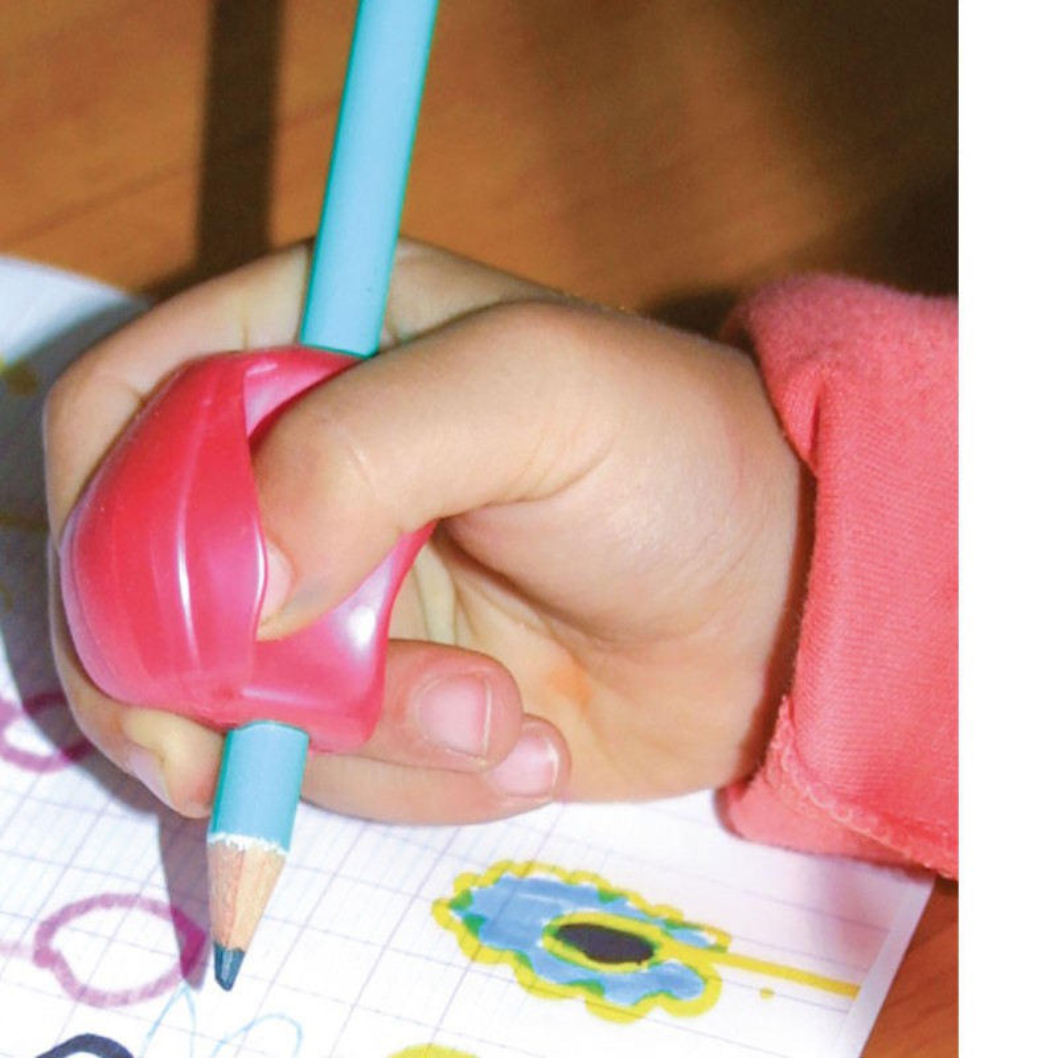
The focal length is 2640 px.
The distance between the lens and the pink pencil grip is 23.8 centimeters.
From the viewpoint of this photo, pixel (x=139, y=520) is 24.0 centimeters away.
Pixel (x=155, y=470) sits 24.3 centimeters from the camera.
The range from the camera to pixel (x=486, y=541) is 27.9 centimeters.
